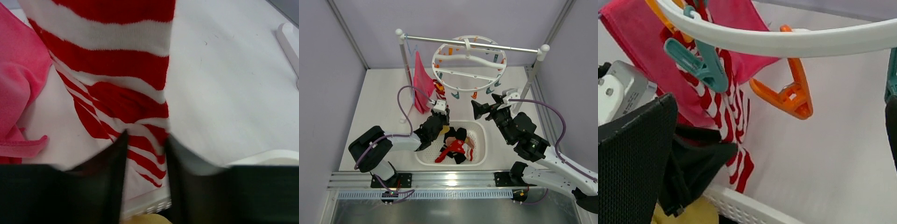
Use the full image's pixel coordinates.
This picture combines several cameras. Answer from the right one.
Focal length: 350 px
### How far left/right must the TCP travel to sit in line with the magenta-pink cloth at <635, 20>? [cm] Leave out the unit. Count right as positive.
-18.2

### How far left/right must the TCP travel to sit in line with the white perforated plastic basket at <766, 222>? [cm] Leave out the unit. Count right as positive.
-1.9

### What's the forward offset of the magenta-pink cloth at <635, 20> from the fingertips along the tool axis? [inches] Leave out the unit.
8.9

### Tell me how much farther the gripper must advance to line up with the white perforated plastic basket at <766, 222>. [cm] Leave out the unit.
2.8

